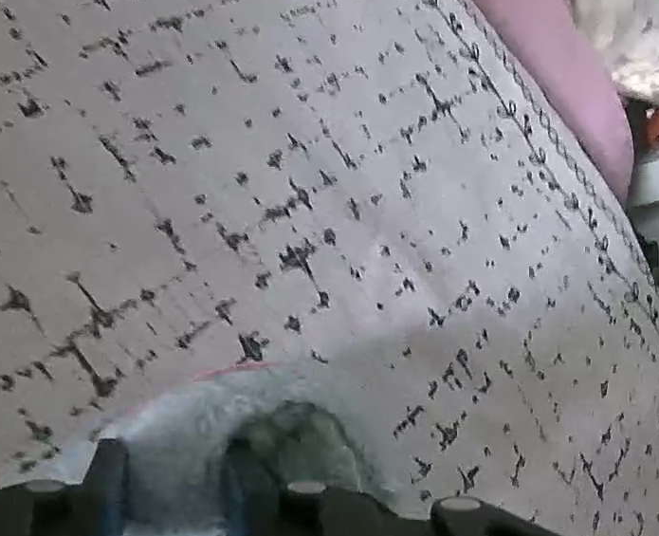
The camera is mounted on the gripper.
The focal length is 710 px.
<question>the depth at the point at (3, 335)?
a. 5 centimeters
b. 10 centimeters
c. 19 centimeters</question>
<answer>c</answer>
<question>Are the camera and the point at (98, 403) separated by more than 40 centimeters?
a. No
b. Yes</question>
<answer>a</answer>
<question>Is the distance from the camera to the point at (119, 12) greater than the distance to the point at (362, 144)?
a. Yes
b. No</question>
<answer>b</answer>
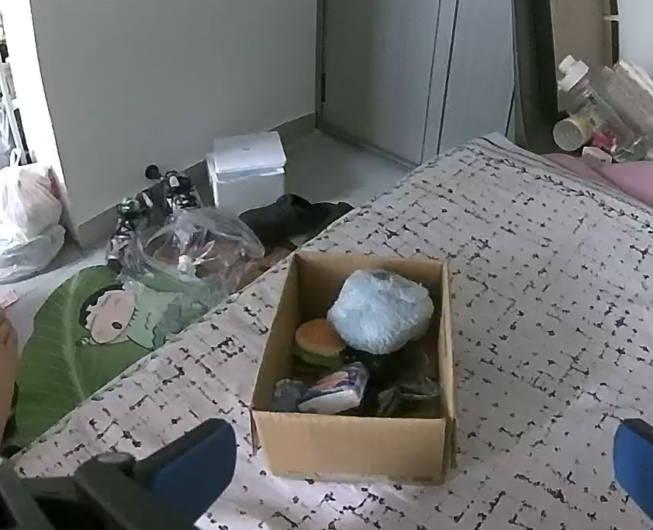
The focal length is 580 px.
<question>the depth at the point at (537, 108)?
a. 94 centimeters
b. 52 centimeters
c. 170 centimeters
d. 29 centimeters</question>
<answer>a</answer>
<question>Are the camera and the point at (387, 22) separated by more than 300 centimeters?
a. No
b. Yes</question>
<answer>a</answer>
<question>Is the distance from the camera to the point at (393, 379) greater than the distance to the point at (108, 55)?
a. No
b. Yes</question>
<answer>a</answer>
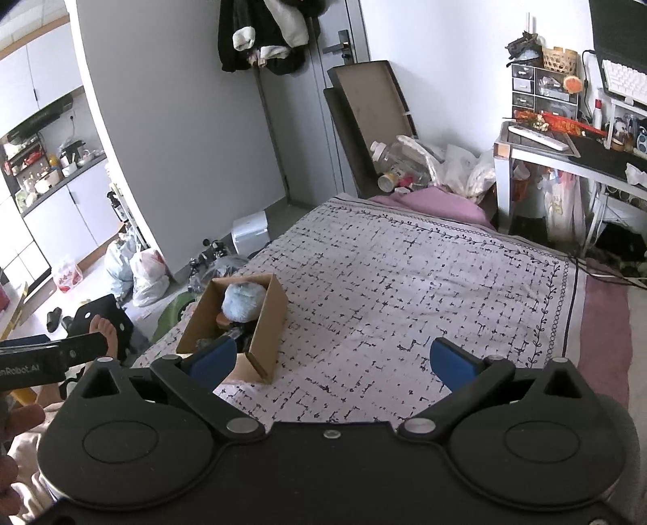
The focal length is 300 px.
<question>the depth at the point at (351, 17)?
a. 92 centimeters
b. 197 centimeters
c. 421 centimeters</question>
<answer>a</answer>
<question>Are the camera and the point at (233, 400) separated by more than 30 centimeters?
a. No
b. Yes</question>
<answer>b</answer>
